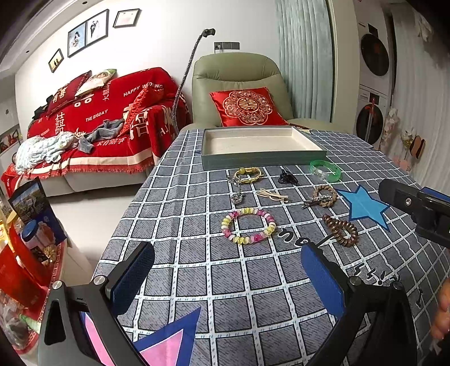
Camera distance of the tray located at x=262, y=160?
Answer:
36.4 cm
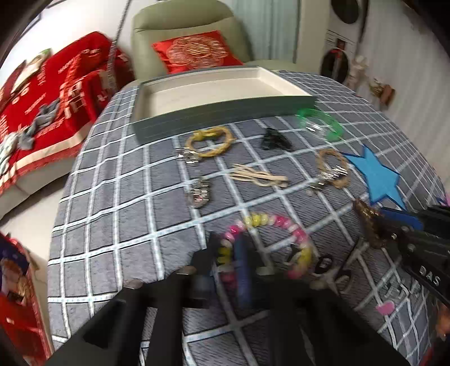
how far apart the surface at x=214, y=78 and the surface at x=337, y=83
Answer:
47.0 cm
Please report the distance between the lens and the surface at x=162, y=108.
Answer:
26.2 cm
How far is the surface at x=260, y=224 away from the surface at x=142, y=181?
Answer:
12.5 cm
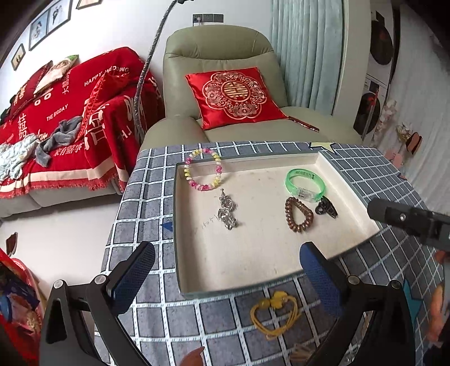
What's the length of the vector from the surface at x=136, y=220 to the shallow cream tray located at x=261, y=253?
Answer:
18.9 cm
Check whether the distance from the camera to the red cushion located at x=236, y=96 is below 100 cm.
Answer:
yep
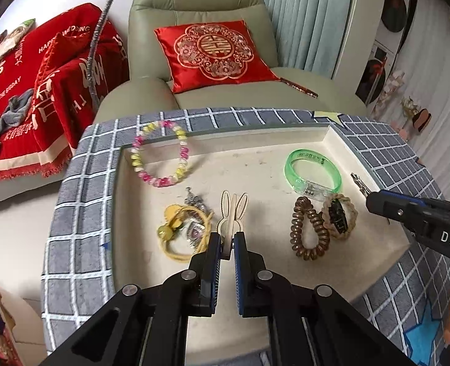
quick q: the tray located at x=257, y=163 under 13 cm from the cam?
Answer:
nope
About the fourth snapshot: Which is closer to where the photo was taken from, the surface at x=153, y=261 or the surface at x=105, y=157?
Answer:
the surface at x=153, y=261
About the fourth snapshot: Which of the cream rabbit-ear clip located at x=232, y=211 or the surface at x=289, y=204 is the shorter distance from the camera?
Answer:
the cream rabbit-ear clip located at x=232, y=211
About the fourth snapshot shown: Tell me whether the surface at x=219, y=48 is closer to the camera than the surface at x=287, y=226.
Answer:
nope
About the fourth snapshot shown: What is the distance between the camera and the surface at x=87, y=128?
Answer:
26.5 cm
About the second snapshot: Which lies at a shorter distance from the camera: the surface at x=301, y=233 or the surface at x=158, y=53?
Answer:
the surface at x=301, y=233
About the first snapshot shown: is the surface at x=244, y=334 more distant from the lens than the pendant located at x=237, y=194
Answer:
nope
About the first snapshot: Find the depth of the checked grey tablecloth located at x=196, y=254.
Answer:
19.8 cm
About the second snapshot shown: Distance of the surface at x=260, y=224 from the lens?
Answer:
13.9 cm
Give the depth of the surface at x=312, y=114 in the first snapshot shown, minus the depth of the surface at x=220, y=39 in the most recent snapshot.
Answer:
55.7 cm
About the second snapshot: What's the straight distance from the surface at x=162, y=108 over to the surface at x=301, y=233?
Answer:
28.3 cm
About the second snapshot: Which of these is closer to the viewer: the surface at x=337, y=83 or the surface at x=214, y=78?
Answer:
the surface at x=214, y=78
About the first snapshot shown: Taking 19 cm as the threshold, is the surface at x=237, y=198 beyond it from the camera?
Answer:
yep
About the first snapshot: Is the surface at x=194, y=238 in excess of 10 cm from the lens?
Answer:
yep
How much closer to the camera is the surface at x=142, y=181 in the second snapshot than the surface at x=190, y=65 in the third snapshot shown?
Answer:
61.4 cm
